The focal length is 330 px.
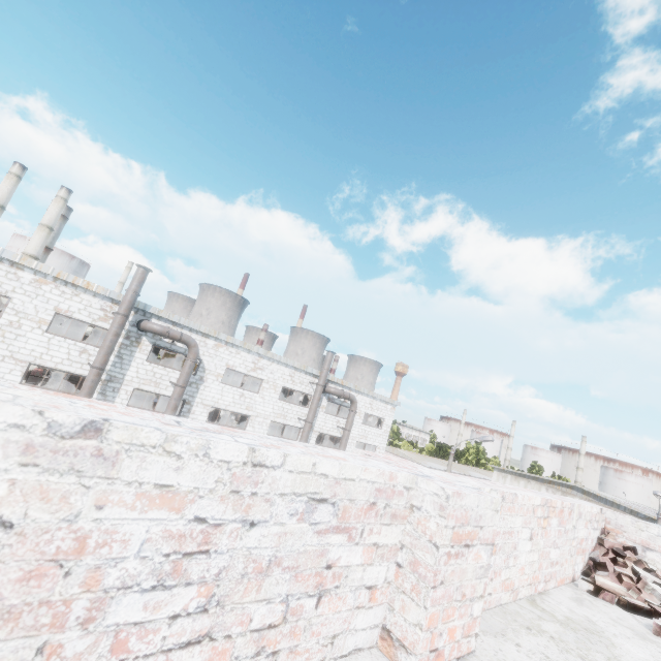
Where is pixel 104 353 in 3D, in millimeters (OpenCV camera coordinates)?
(-10925, 1125, 16000)

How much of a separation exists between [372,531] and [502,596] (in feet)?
5.75

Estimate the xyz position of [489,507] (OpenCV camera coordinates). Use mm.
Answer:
(884, 988, 1844)

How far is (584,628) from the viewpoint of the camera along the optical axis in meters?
2.51

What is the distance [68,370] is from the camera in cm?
1616

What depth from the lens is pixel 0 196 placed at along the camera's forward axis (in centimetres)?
5772

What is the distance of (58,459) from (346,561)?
46.8 inches

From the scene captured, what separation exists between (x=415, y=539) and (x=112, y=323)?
728 inches

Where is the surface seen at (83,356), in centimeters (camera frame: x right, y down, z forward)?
(-1235, 131, 1650)

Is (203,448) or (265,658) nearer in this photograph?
(203,448)

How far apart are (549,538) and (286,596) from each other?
3.00 m

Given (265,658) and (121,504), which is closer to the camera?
(121,504)

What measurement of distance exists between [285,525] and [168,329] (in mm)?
18574

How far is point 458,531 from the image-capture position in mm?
1641

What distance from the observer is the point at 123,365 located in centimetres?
1759

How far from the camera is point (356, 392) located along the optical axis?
28.5 metres

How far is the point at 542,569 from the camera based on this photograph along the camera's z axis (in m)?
2.97

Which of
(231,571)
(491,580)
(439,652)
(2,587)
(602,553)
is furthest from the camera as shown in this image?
(602,553)

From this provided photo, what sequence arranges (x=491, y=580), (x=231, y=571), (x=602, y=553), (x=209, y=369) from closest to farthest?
(x=231, y=571) < (x=491, y=580) < (x=602, y=553) < (x=209, y=369)

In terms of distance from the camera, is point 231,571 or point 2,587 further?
point 231,571

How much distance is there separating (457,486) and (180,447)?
58.9 inches

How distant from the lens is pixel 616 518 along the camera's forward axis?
4328 millimetres

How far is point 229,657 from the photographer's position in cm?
111
